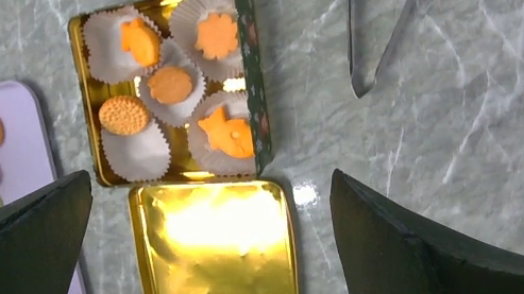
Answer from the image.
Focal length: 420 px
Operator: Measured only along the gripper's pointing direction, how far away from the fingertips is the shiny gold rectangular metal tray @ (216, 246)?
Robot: around 0.107 m
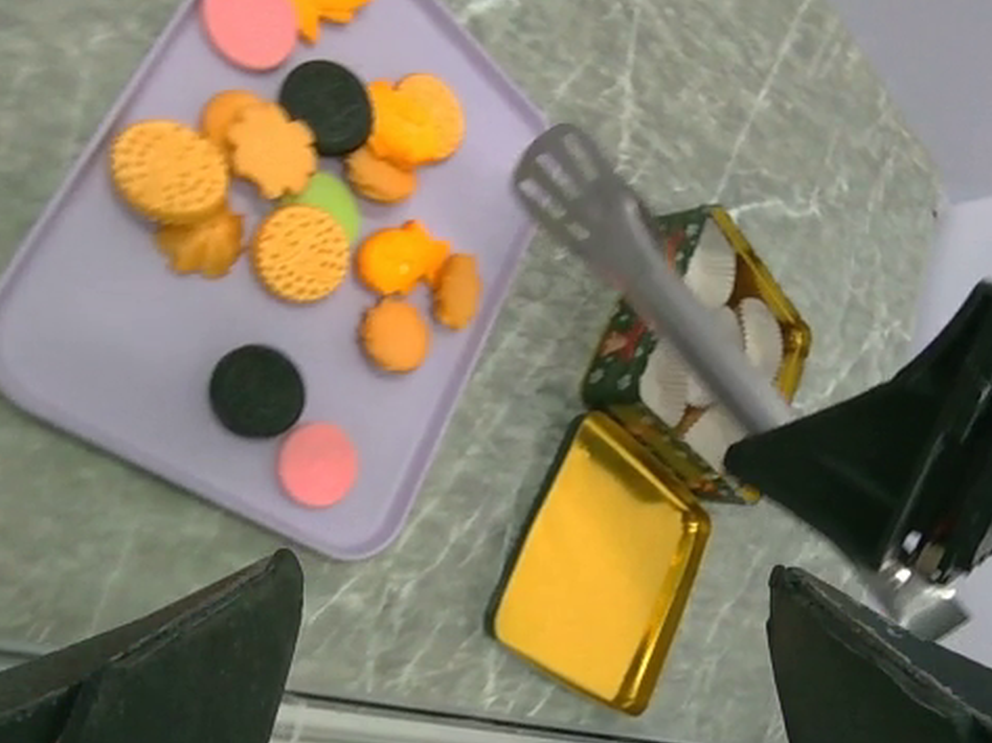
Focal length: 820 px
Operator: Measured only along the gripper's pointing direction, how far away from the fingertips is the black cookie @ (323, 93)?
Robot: around 0.329 m
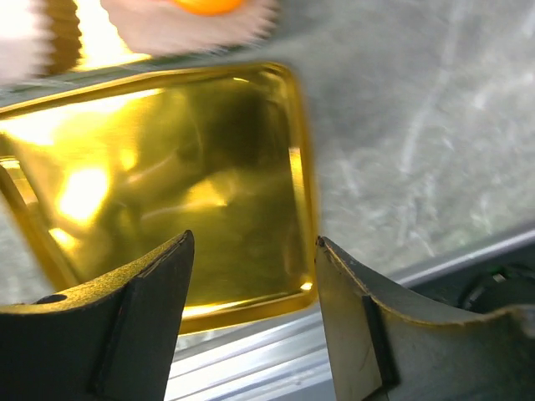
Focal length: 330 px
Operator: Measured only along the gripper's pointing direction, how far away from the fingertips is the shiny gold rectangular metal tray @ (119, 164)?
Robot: around 0.057 m
